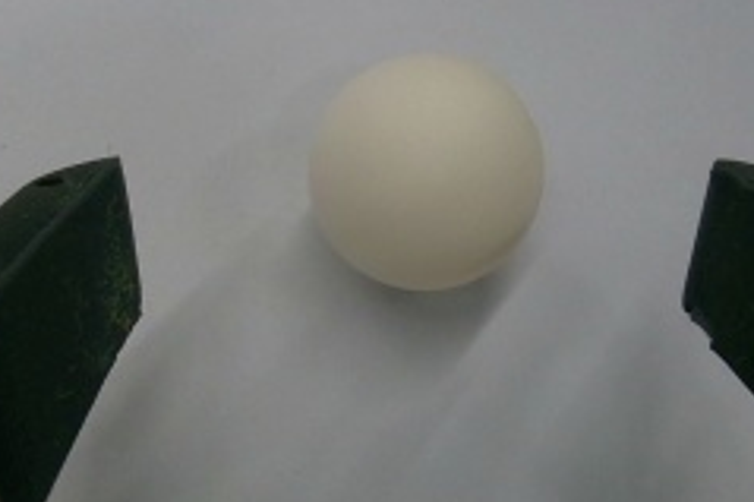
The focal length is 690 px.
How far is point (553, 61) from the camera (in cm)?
16.1
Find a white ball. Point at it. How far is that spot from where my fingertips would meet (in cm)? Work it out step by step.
Where the fingertips would meet: at (398, 225), depth: about 10.8 cm
White ball: at (427, 168), depth: about 10.1 cm
Forward = object depth - fingertip depth = 10.1 - 10.8 = -0.7 cm
Right of the fingertips: about 0.4 cm
Down from the fingertips: about -0.8 cm
Total distance = sqrt(forward^2 + right^2 + down^2) = sqrt((-0.7)^2 + 0.4^2 + (-0.8)^2) = 1.1 cm
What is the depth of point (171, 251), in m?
0.127
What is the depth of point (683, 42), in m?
0.171
